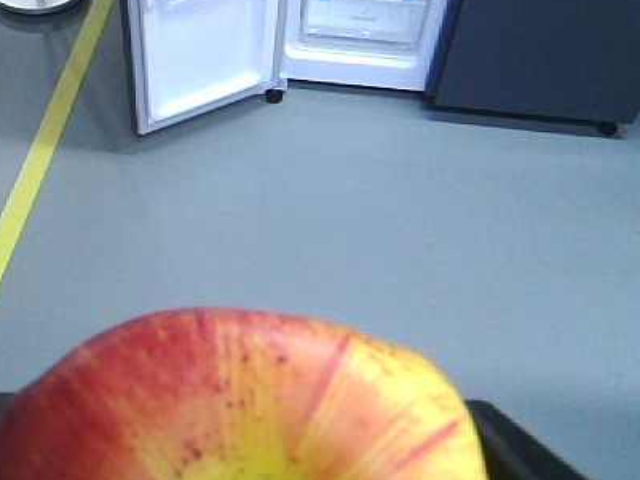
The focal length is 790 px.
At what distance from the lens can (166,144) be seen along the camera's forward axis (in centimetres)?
182.9

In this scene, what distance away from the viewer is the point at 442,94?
1.933 meters

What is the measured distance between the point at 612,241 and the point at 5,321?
126.4 cm

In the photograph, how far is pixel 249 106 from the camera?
6.402 feet

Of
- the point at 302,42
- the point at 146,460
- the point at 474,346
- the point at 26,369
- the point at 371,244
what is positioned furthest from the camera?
the point at 302,42

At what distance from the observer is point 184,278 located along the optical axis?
1565 mm

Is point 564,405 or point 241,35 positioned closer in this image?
point 564,405

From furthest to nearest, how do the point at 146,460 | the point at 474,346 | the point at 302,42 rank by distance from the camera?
the point at 302,42, the point at 474,346, the point at 146,460

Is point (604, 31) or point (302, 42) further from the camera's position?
point (302, 42)

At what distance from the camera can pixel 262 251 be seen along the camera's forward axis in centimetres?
163.5

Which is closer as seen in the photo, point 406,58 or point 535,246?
point 535,246

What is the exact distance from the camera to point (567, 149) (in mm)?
1957

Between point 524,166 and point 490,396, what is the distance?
64.8cm

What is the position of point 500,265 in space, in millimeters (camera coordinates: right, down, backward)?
(370, 54, -1679)

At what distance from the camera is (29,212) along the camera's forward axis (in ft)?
5.384

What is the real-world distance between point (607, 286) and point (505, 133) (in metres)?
0.481

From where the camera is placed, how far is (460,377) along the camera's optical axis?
1485mm

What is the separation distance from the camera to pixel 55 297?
1.499m

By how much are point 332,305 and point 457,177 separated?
48.8cm

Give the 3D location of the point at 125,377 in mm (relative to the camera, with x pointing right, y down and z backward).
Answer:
(-22, 16, -89)

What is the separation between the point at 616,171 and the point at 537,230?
0.302 m

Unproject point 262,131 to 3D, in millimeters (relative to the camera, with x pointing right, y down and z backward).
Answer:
(-139, -261, -1891)

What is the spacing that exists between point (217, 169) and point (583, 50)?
0.854 metres
